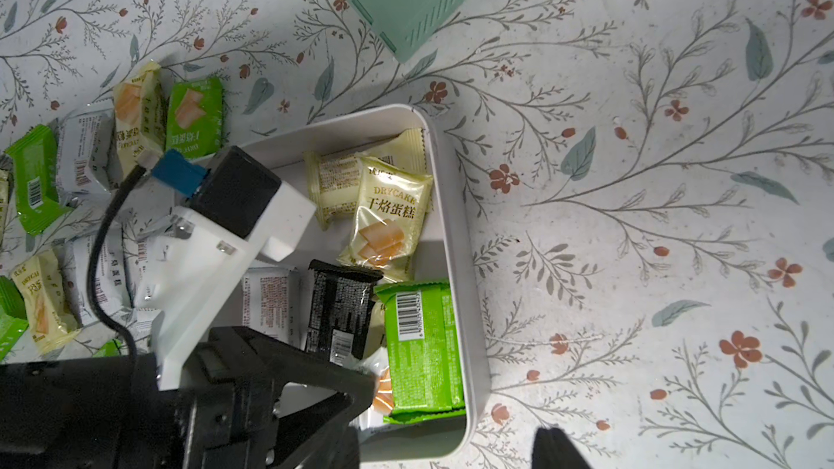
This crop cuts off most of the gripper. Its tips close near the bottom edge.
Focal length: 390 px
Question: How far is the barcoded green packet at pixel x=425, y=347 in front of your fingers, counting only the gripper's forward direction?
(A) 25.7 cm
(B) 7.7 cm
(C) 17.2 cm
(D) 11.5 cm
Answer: D

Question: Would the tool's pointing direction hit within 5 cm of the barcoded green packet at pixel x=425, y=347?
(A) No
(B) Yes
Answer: A

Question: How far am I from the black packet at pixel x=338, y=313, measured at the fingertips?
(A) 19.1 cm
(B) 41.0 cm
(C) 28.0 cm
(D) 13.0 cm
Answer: A

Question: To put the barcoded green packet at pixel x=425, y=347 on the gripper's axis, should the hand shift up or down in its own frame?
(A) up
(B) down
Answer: B

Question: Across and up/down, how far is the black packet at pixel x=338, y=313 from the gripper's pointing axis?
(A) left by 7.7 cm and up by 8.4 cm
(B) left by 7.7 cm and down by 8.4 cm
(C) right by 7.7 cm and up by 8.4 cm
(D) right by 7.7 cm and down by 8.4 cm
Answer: B

